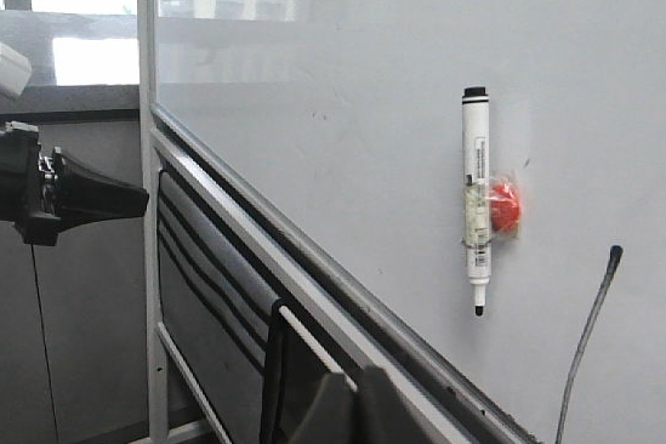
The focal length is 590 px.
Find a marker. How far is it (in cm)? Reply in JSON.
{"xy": [473, 98], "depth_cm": 34.6}
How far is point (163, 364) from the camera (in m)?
1.180
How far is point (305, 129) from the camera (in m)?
0.537
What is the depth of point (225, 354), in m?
0.816
